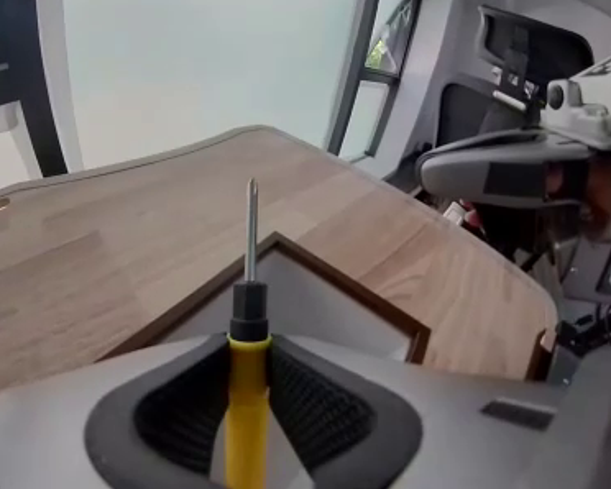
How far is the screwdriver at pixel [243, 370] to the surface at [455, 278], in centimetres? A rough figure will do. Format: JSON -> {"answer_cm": 35}
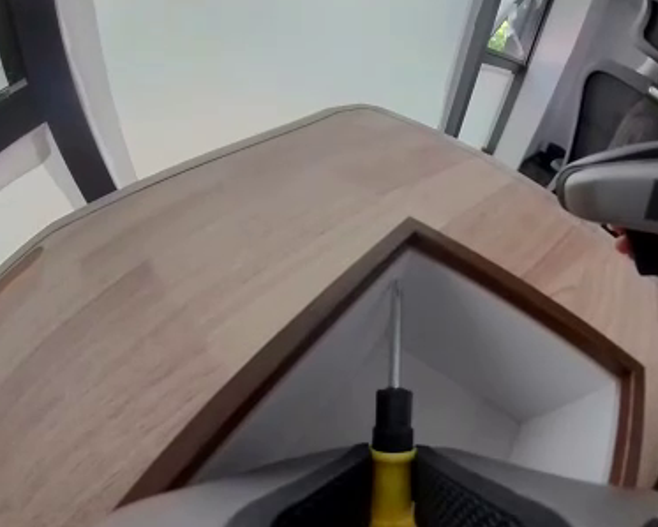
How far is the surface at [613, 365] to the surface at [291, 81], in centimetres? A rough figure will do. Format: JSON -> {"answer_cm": 101}
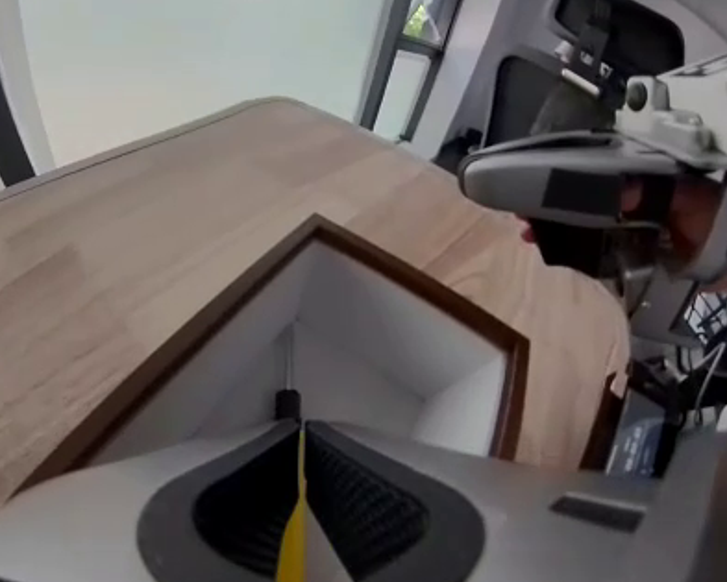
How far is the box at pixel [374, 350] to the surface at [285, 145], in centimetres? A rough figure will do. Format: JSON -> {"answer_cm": 35}
